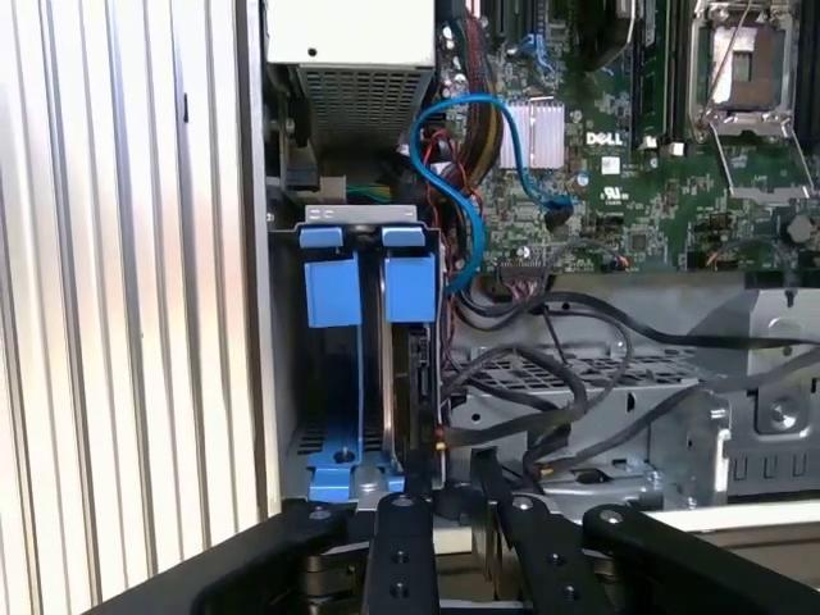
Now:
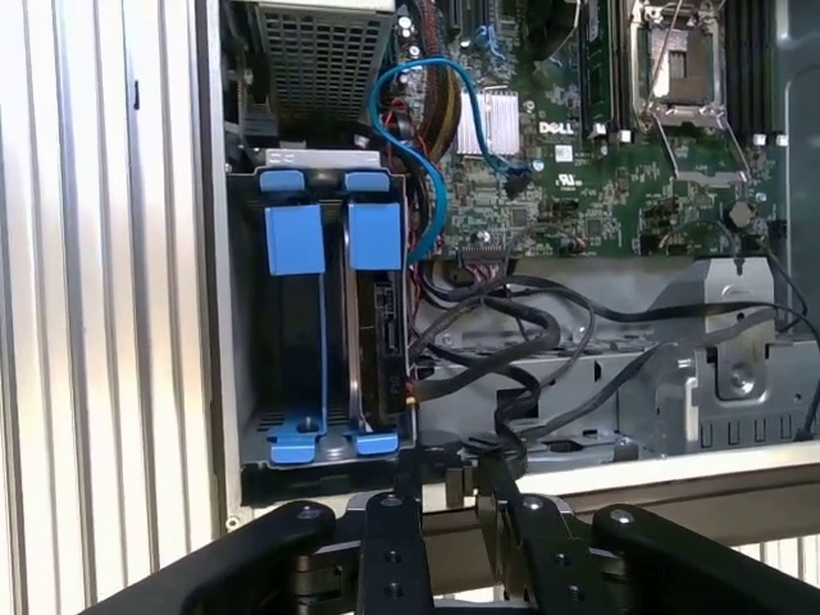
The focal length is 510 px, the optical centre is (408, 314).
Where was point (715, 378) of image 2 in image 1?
[754, 411]
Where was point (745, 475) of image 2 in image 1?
[773, 529]
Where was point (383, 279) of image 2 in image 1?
[418, 328]
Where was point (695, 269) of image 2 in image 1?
[741, 299]
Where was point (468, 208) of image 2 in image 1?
[508, 223]
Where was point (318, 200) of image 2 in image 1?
[356, 248]
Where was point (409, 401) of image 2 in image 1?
[439, 447]
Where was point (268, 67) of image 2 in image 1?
[309, 108]
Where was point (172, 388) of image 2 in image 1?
[220, 392]
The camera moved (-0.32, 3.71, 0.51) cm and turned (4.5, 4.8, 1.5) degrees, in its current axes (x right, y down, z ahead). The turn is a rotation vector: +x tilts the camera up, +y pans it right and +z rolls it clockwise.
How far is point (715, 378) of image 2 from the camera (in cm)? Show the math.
Match in image 1: (754, 411)
Lens distortion: small
With the camera's turn undone = (754, 411) rotated by (-4.5, -4.8, -1.5) degrees = (703, 439)
Shift in y = 439 - 378 = 61 px
Pixels from centre = 439 - 314 = 125 px
Depth = (focal length · move down - pixels from centre · move ahead) / shift = (510 · 3.71 - 125 · 0.51) / 61 = (1892.1 - 63.75) / 61 = 1828.35 / 61 = 30.0 cm
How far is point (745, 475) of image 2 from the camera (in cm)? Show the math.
Match in image 1: (773, 529)
Lens distortion: small
With the camera's turn undone = (773, 529) rotated by (-4.5, -4.8, -1.5) degrees = (729, 555)
Shift in y = 555 - 475 = 80 px
Pixels from centre = 555 - 314 = 241 px
Depth = (focal length · move down - pixels from centre · move ahead) / shift = (510 · 3.71 - 241 · 0.51) / 80 = (1892.1 - 122.91) / 80 = 1769.19 / 80 = 22.1 cm
